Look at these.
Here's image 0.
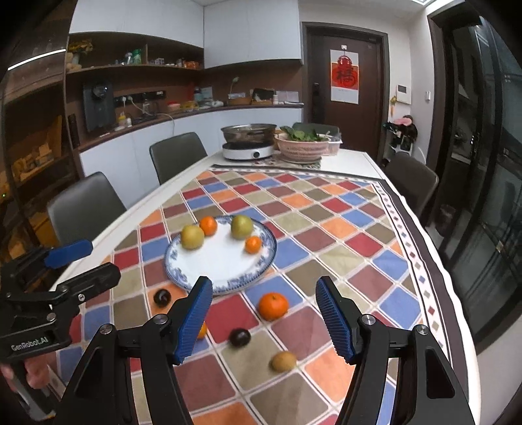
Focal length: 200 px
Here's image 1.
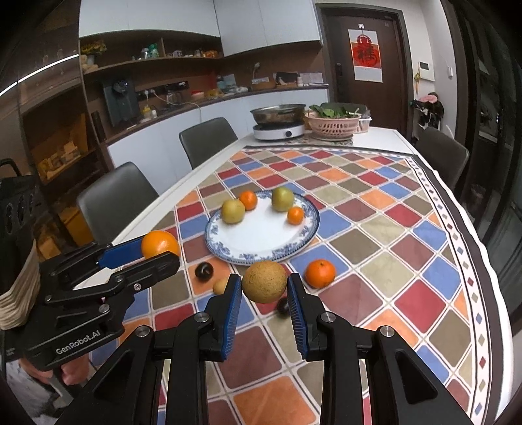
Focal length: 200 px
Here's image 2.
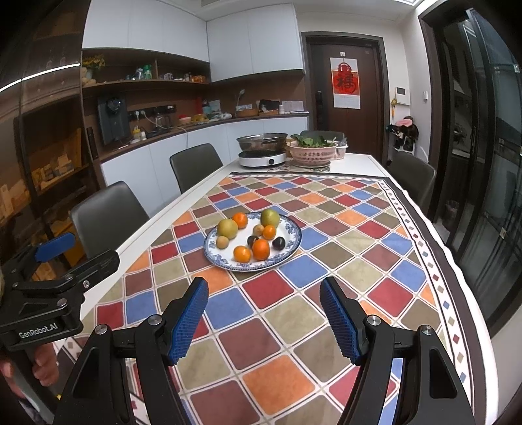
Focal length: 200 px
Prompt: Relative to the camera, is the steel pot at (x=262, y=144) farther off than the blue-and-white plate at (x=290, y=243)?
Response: Yes.

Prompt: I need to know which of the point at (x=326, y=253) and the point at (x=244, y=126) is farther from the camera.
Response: The point at (x=244, y=126).

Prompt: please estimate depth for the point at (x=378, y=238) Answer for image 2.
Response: 41.1 cm.

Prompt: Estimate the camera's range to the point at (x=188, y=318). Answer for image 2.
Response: 8.4 cm.

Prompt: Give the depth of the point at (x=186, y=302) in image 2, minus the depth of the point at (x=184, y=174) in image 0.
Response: -68.0 cm.

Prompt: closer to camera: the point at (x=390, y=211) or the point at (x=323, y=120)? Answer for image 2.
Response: The point at (x=390, y=211).

